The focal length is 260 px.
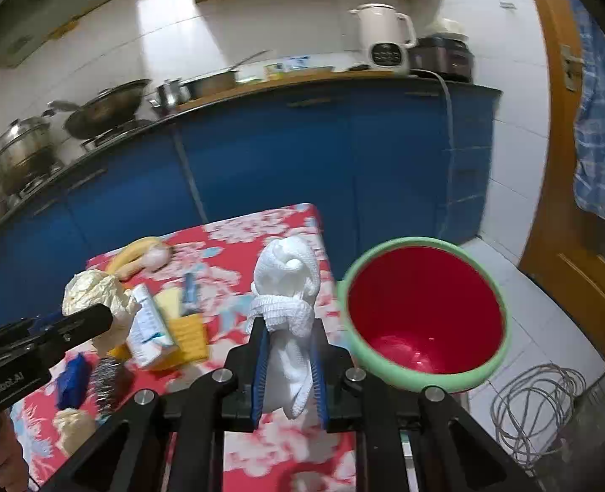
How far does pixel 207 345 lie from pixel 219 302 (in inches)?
3.14

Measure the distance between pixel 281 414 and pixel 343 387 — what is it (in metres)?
0.162

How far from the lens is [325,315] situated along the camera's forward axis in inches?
11.21

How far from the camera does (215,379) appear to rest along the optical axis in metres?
0.071

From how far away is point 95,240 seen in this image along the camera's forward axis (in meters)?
0.586

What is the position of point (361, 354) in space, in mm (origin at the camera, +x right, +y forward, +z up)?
(62, 243, -109)

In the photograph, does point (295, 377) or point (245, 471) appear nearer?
point (295, 377)

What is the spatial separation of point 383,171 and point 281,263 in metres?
0.762

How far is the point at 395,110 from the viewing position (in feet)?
2.256

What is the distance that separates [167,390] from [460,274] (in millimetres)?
435

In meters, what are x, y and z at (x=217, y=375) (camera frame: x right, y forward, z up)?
(-0.027, 0.073, -0.042)

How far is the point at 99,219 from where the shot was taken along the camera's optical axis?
0.564 meters

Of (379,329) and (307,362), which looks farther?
(379,329)

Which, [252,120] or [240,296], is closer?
[240,296]

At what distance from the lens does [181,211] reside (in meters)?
0.650

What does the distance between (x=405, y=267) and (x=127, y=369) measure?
42.6cm

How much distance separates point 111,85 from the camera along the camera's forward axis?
72.3 cm

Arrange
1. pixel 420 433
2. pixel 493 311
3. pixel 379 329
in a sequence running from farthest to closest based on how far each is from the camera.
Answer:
pixel 379 329 → pixel 493 311 → pixel 420 433

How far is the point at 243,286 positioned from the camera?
0.347 meters

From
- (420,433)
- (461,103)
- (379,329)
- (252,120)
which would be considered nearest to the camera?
(420,433)

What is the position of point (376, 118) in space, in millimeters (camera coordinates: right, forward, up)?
(223, 686, 381)

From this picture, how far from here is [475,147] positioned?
2.840 ft

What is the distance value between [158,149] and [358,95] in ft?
1.830
